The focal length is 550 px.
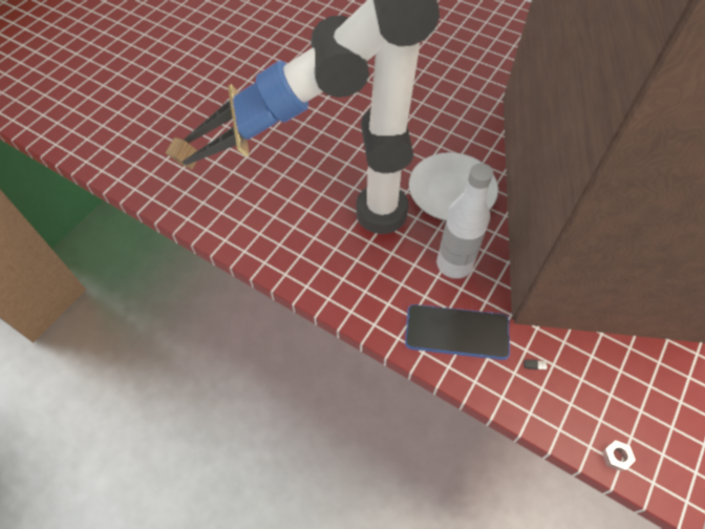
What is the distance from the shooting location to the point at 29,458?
1.540 meters

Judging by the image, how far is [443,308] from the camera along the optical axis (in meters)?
0.883

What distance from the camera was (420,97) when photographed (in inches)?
45.06

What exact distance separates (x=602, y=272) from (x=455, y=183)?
361mm

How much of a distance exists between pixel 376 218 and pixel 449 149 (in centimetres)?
24.1

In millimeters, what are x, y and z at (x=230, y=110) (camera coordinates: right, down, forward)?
(-174, -219, 780)

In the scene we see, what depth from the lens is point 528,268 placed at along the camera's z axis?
81.0 centimetres

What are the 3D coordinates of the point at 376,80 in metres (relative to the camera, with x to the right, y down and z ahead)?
(0.031, -0.241, 0.722)

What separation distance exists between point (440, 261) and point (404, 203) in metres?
0.124

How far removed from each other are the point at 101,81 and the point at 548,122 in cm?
93.2

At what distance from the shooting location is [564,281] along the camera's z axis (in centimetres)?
75.4

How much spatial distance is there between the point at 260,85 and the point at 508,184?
0.502 metres

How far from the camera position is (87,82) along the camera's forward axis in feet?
3.867

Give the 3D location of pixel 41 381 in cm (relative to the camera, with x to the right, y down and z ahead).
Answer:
(-95.1, 35.7, 165.8)

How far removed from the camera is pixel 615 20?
0.560 m

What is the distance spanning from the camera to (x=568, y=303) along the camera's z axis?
2.638ft

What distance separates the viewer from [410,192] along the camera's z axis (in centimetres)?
99.6
